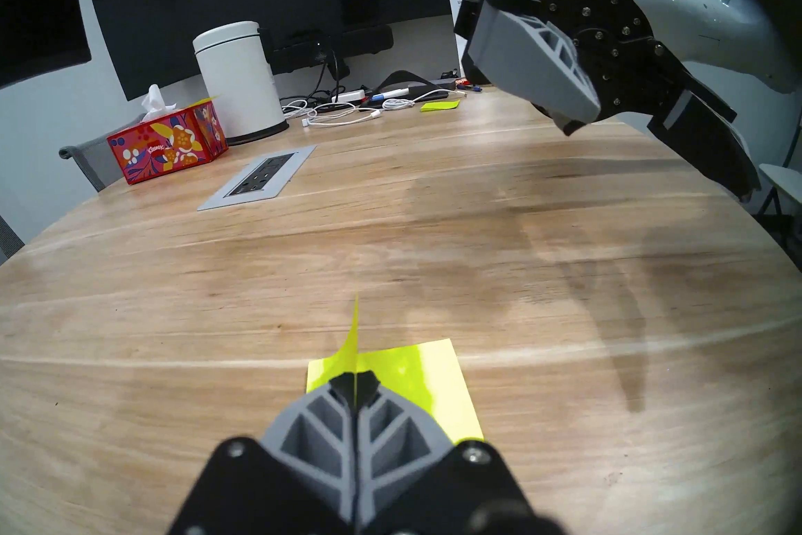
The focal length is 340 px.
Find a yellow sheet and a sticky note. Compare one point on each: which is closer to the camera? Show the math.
Yellow sheet: pixel (422, 371), depth ≈ 16.6 cm
Sticky note: pixel (431, 104), depth ≈ 71.3 cm
Compare the depths: 16.6 < 71.3
Answer: yellow sheet
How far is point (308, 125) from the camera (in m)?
0.81
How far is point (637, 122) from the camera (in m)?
1.02
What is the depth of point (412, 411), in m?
0.09
